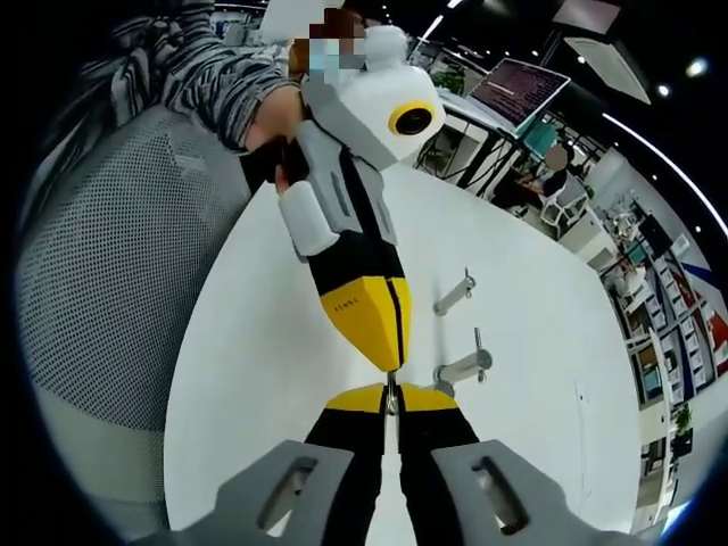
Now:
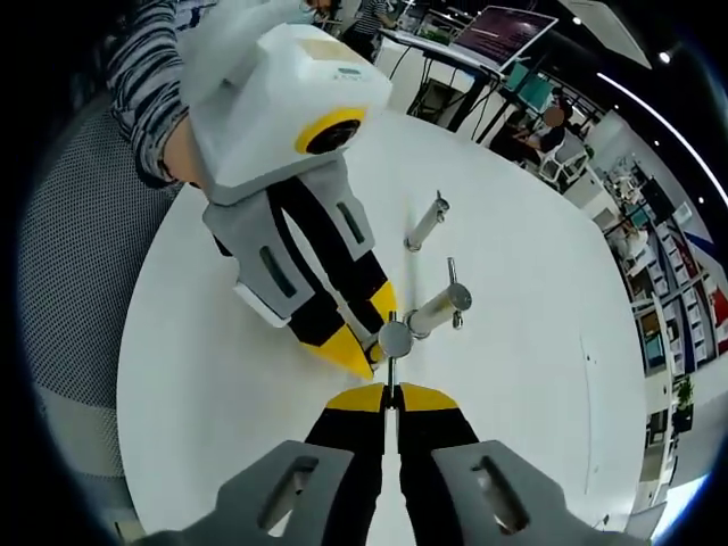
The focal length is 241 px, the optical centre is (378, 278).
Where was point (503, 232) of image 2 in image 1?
[511, 293]
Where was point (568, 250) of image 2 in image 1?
[566, 302]
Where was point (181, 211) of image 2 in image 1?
[233, 261]
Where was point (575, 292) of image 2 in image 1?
[571, 341]
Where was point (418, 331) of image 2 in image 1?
[445, 379]
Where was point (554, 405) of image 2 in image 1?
[550, 438]
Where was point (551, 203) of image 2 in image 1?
[552, 256]
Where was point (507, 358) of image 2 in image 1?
[512, 401]
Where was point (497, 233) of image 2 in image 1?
[506, 294]
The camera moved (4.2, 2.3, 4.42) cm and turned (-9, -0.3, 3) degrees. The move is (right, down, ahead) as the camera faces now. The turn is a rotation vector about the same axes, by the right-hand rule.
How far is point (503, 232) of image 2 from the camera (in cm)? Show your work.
Same point in image 1: (511, 293)
Lens distortion: too large to triangulate
Estimated depth ≈ 31.2 cm
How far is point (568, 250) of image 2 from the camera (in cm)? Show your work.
Same point in image 1: (566, 302)
Lens distortion: too large to triangulate
Estimated depth ≈ 39.0 cm
